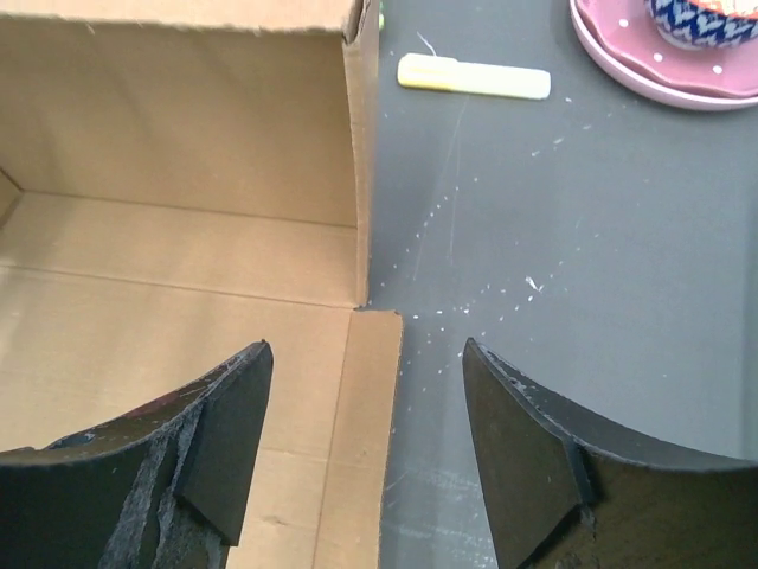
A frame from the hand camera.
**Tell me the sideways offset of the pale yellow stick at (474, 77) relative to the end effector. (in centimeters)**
7.8 cm right.

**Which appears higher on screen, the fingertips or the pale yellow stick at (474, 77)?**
The pale yellow stick at (474, 77).

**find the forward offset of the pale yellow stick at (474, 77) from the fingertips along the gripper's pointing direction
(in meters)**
0.273 m.

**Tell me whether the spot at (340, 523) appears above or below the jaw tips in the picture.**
Below.

